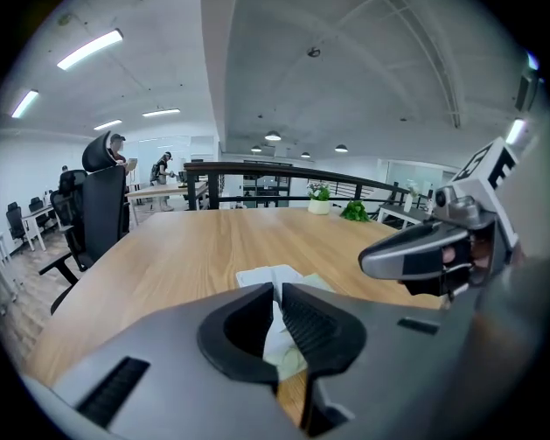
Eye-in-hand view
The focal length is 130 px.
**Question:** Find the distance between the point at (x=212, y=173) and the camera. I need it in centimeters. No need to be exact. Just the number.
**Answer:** 78

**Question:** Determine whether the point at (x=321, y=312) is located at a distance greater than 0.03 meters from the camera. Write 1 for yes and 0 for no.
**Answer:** 1

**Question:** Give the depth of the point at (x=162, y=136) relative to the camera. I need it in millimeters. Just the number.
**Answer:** 3436

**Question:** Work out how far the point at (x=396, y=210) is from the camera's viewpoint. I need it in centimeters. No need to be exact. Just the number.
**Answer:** 129

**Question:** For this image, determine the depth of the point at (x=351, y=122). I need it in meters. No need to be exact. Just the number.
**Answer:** 3.91

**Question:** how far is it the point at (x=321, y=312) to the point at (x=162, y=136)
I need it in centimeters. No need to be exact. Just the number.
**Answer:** 613

